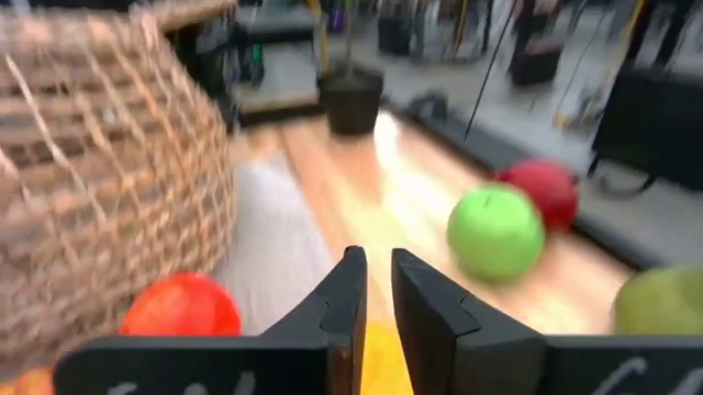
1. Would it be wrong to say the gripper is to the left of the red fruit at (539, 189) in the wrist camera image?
No
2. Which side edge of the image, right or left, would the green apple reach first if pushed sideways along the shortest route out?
Right
